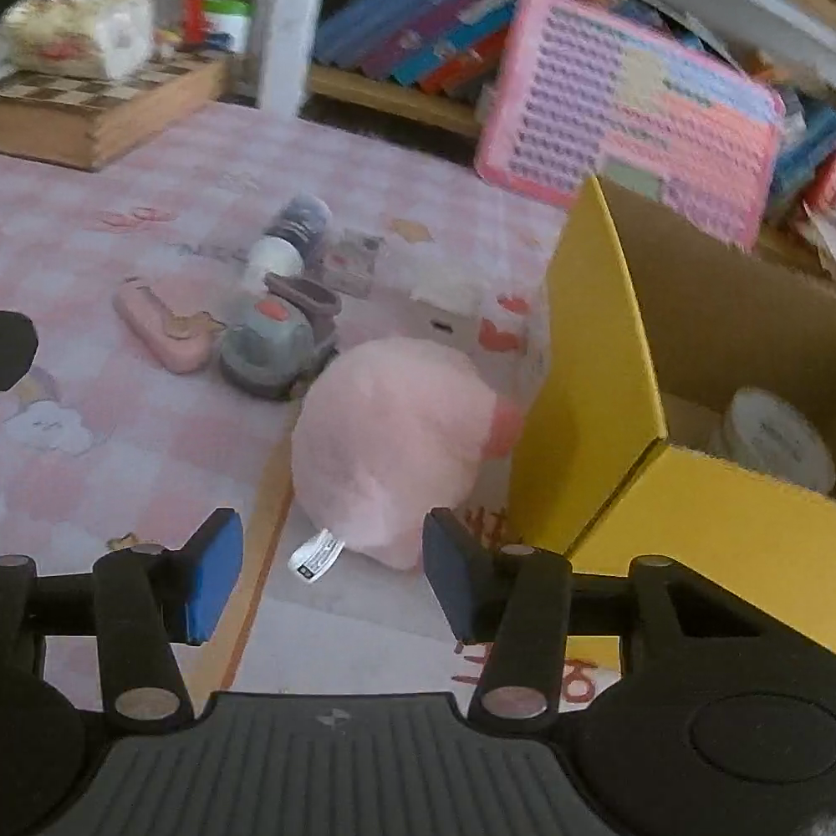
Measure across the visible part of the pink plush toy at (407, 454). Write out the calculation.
Real size ≈ 6.8 cm
Opposite edges: (316, 380), (462, 500)
Size in the image = √((462 - 316)² + (500 - 380)²) = 189 px
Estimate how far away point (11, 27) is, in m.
0.435
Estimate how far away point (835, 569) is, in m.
0.151
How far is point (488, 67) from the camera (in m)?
0.599
